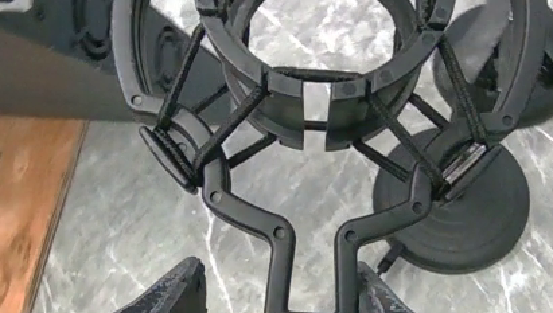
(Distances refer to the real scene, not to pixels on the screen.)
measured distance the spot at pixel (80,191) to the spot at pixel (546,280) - 36 centimetres.
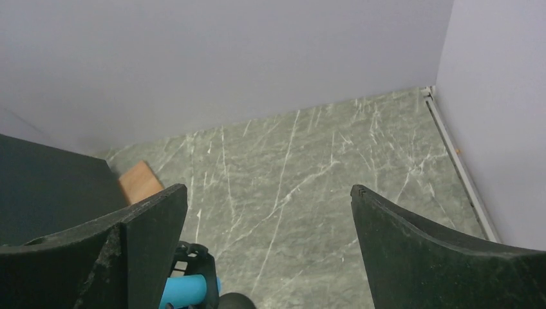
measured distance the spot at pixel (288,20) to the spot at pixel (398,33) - 25 centimetres.
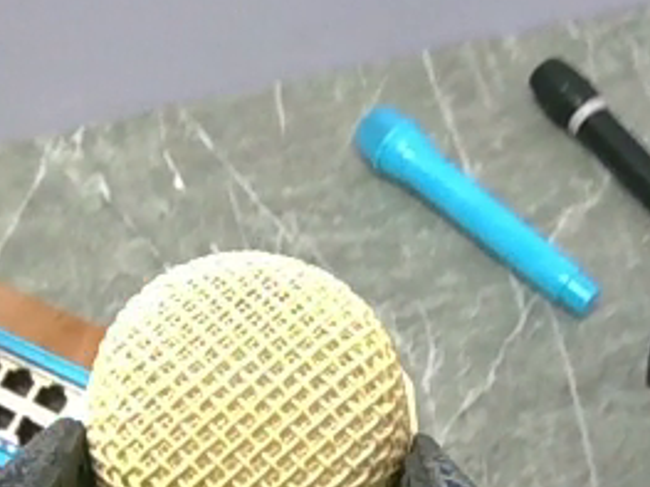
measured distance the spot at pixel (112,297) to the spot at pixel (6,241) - 10 centimetres.
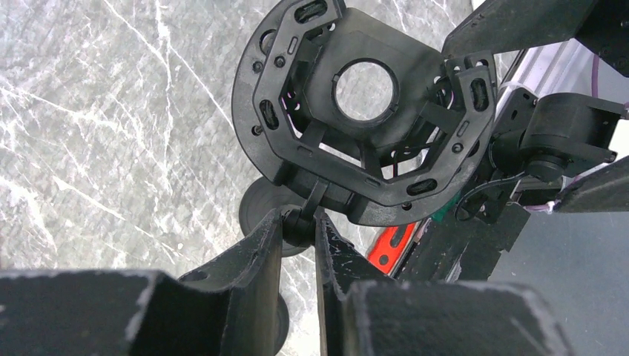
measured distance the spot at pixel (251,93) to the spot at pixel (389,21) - 41 centimetres.
